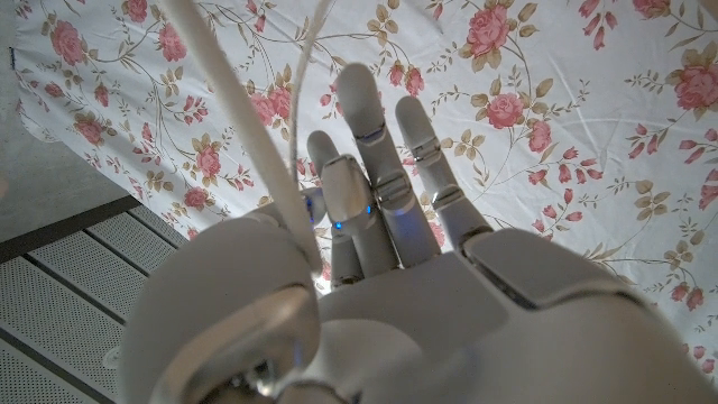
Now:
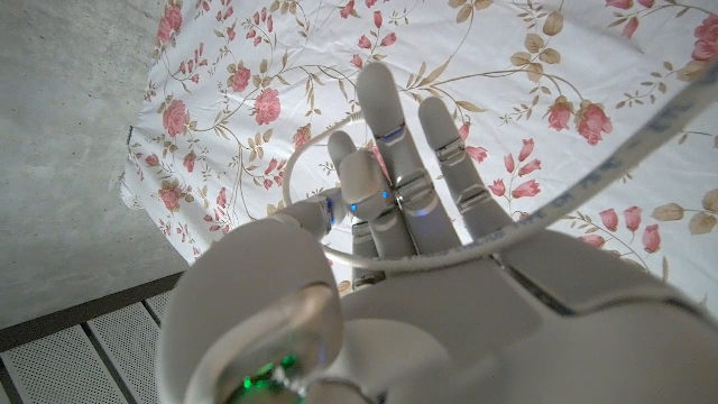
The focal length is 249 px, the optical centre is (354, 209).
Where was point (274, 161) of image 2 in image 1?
[190, 98]
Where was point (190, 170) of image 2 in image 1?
[105, 104]
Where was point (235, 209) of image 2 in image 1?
[162, 143]
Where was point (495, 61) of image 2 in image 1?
[357, 24]
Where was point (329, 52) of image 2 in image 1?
out of view
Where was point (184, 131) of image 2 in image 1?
[85, 60]
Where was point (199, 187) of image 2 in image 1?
[120, 122]
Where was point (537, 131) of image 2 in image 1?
[383, 86]
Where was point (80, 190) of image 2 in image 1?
out of view
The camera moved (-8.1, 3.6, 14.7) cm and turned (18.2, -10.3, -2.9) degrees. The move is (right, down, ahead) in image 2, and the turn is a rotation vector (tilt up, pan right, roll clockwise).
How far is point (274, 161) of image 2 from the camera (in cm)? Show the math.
Same point in image 1: (190, 98)
Lens distortion: small, but non-square pixels can throw off triangulation
Depth ≈ 43.7 cm
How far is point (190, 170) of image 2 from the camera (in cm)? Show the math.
Same point in image 1: (105, 104)
Lens distortion: small, but non-square pixels can throw off triangulation
Depth ≈ 51.3 cm
